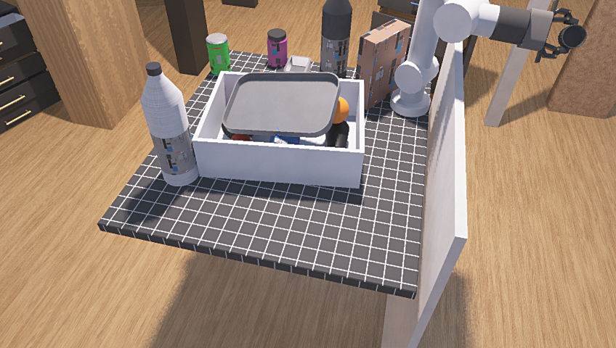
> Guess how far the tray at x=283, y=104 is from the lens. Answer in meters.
1.09
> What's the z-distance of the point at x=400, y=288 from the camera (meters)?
0.88
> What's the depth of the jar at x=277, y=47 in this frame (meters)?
1.41
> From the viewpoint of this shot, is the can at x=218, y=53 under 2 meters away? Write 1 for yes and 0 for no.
1
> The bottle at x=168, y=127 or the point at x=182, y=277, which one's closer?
bottle at x=168, y=127
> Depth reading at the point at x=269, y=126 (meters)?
1.07
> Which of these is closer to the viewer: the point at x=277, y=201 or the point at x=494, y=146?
point at x=277, y=201
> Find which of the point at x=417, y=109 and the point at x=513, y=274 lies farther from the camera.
point at x=513, y=274
